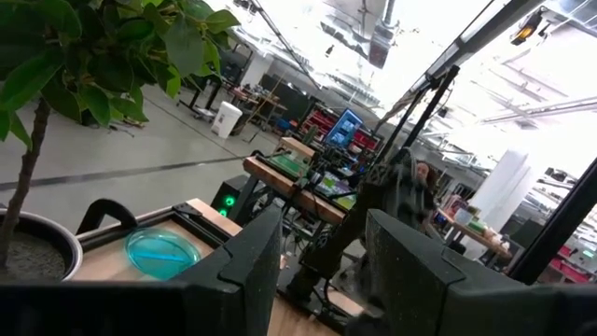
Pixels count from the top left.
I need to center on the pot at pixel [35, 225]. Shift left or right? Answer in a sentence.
To bring the tool in line with the pot at pixel [35, 225], nudge it left.
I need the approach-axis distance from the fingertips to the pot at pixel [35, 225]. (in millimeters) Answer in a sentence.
Along the tool axis, the pot at pixel [35, 225] sits beyond the tool tip by 203 millimeters.
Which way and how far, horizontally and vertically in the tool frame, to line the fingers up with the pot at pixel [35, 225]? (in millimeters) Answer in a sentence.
To line the gripper up with the pot at pixel [35, 225] in its own frame, it should move 315 millimeters left and 121 millimeters down.
